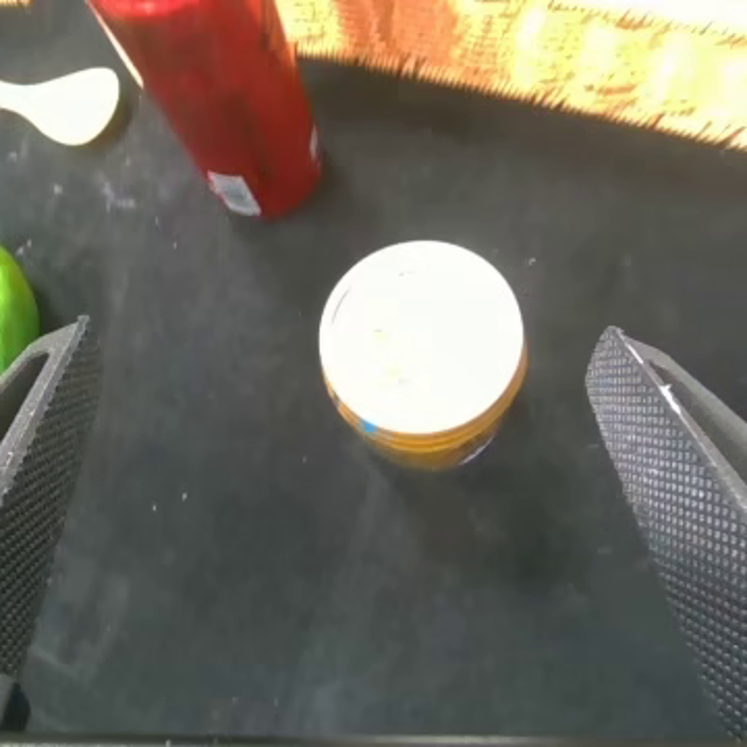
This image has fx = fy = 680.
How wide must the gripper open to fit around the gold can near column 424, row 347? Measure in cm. 6.3
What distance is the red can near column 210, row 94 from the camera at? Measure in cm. 23.0
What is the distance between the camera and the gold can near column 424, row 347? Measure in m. 0.199
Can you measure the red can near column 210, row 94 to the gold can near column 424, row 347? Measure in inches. 4.5
